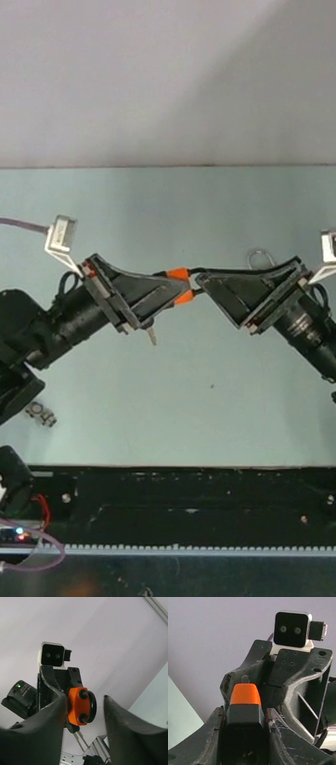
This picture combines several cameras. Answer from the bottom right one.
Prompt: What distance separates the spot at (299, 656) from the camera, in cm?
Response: 25.2 centimetres

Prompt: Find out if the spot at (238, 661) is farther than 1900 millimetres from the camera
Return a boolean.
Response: false

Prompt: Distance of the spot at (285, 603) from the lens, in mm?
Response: 722 millimetres

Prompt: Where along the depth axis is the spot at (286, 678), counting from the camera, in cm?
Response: 23.5 centimetres

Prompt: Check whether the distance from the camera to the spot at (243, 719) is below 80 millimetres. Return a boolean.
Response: false

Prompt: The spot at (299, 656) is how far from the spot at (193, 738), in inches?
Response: 7.1 inches

